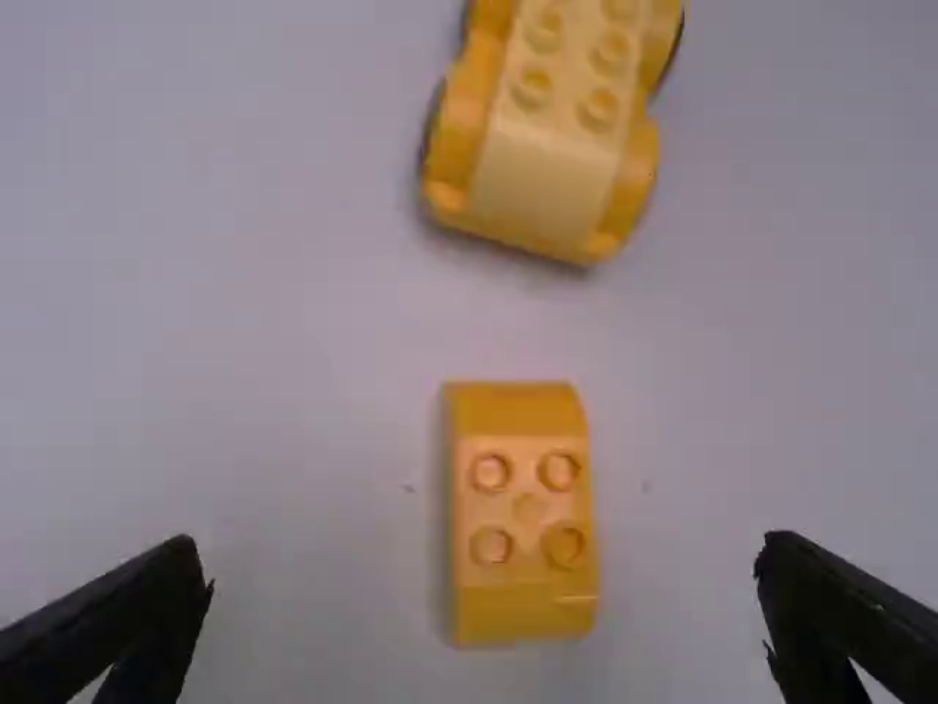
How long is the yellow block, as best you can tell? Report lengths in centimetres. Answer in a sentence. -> Lengthwise, the yellow block comes in at around 5.9 cm.
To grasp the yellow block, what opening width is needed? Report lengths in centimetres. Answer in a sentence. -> The yellow block has a width of 3.3 cm.
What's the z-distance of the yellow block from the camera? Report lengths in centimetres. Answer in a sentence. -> Along the camera's viewing axis, the yellow block is 12.8 cm out.
